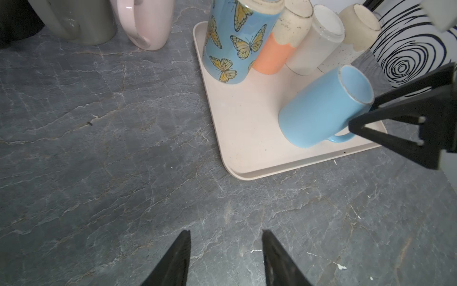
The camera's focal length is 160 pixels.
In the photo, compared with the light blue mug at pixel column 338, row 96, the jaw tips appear lower.
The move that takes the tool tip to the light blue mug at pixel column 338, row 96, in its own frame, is 14 centimetres to the right, 5 centimetres up and 13 centimetres forward.
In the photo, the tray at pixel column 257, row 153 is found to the right of the gripper.
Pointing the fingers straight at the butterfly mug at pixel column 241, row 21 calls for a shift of 2 centimetres to the right and 12 centimetres up.
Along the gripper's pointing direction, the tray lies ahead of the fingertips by 15 centimetres.
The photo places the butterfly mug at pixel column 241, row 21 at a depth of 18 centimetres.
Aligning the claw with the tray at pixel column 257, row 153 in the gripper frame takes 5 centimetres to the right and 3 centimetres down.
